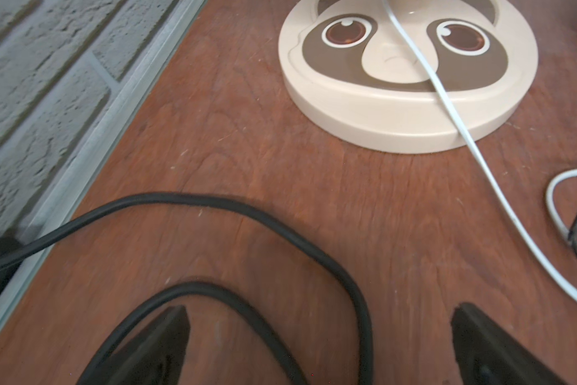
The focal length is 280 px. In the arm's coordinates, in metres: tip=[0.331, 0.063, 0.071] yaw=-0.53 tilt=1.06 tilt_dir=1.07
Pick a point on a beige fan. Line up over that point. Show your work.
Beige fan: pixel (403, 69)
Spot straight below the gripper: (328, 328)
Error right in the picture ≈ 0.061 m
Error up in the picture ≈ 0.160 m
Picture right, in the arm's axes = (cos(yaw), sin(yaw)) = (cos(-0.53), sin(-0.53)) = (0.863, -0.506)
Picture up, in the arm's axes = (-sin(yaw), cos(yaw)) = (0.506, 0.863)
Move = error right * picture right + error up * picture up = 0.061 * (0.863, -0.506) + 0.160 * (0.506, 0.863) = (0.134, 0.107) m
Goal = tip + move = (0.331, 0.063) + (0.134, 0.107) = (0.465, 0.170) m
Distance to move = sqrt(0.134^2 + 0.107^2) = 0.171 m
Lined up to begin with (within 0.02 m)? 0.171 >= 0.02, so no
